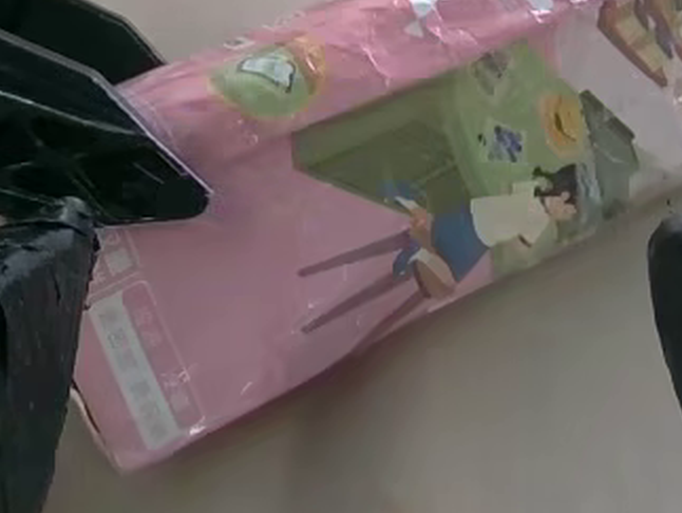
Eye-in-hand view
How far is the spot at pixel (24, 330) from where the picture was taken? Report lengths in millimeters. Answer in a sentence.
The range from the camera to the spot at pixel (24, 330) is 76 mm.
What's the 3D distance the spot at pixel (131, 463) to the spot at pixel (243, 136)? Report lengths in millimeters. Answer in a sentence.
The spot at pixel (131, 463) and the spot at pixel (243, 136) sit about 68 mm from each other.
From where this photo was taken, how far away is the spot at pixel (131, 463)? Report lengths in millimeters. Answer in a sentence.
Measured from the camera, the spot at pixel (131, 463) is 166 mm away.
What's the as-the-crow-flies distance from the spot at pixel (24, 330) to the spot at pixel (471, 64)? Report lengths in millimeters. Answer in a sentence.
Going straight from the spot at pixel (24, 330) to the spot at pixel (471, 64) covers 126 mm.
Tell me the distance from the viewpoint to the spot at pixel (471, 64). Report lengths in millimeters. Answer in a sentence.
The range from the camera to the spot at pixel (471, 64) is 178 mm.
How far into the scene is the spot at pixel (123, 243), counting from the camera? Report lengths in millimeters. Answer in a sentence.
The distance from the camera to the spot at pixel (123, 243) is 156 mm.
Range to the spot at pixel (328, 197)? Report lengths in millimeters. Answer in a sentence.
Measured from the camera, the spot at pixel (328, 197) is 170 mm away.
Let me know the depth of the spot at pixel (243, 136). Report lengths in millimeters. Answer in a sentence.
The distance from the camera to the spot at pixel (243, 136) is 161 mm.
